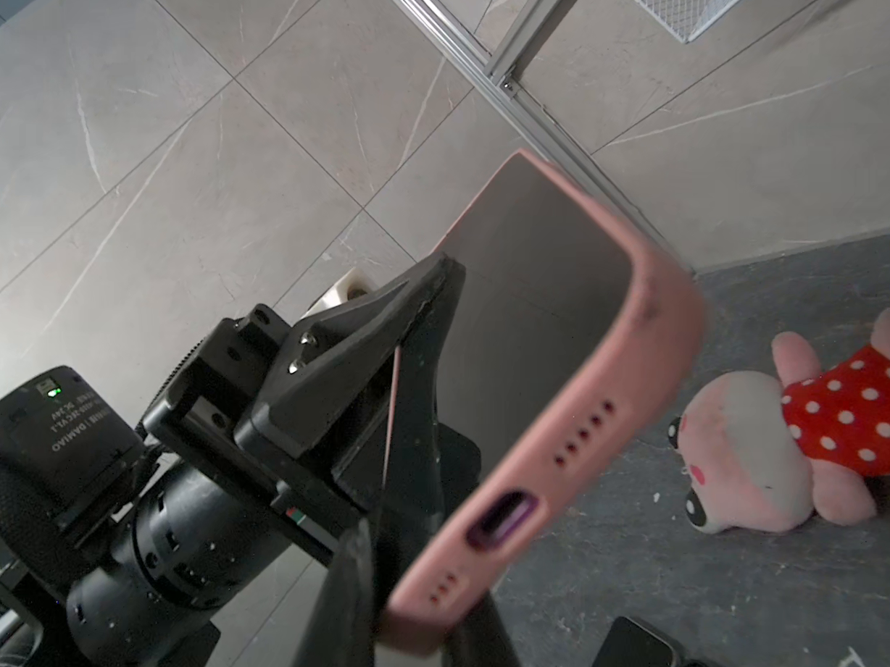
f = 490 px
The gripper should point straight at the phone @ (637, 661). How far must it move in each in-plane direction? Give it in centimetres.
Right 17.8 cm / down 33.8 cm.
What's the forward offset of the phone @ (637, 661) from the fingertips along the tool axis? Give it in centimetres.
About 15.9 cm.
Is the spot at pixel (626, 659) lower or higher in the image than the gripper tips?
Lower.
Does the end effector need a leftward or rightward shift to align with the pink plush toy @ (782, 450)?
Right.
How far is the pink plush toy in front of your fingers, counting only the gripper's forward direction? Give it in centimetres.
About 20.2 cm.
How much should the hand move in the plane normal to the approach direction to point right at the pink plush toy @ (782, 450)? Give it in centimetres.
Right 26.5 cm / down 17.0 cm.
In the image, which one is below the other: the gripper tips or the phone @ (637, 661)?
The phone @ (637, 661).
